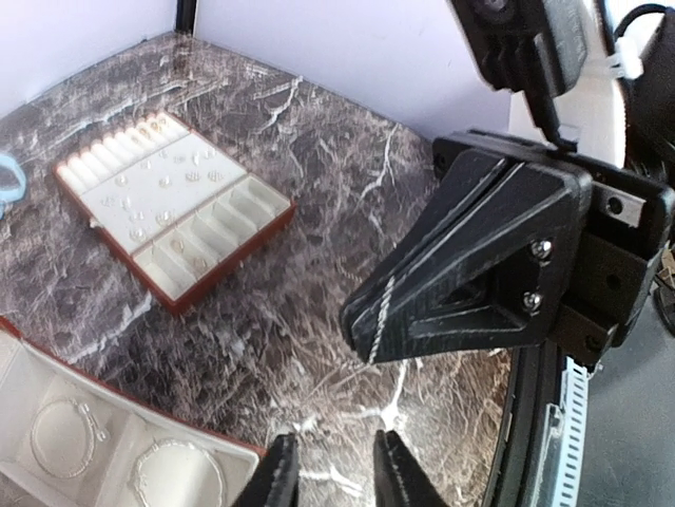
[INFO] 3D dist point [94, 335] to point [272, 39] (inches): 23.2
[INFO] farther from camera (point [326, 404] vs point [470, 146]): point [326, 404]
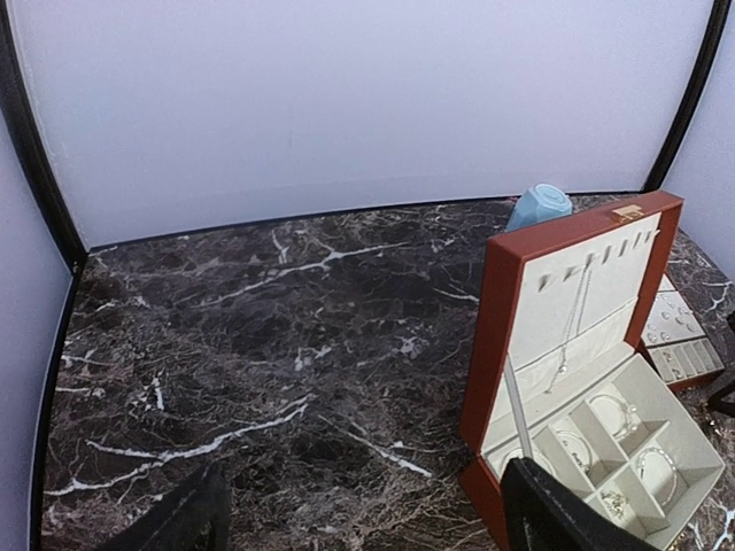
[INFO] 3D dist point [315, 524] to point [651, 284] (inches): 15.0
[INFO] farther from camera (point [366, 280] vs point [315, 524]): point [366, 280]
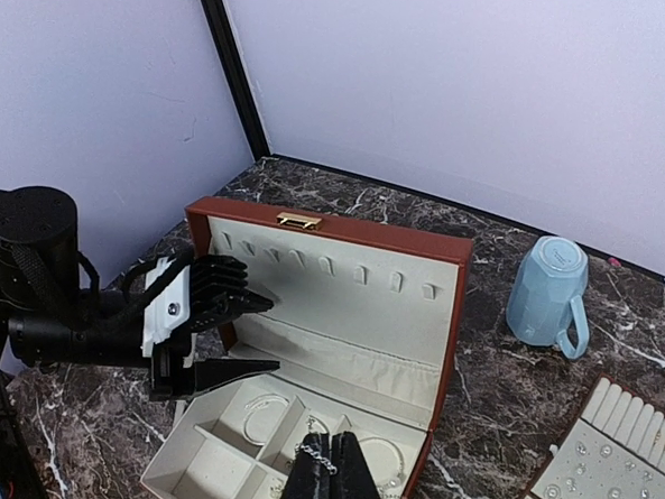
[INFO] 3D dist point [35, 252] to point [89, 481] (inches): 14.5
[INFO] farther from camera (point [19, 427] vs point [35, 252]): point [19, 427]
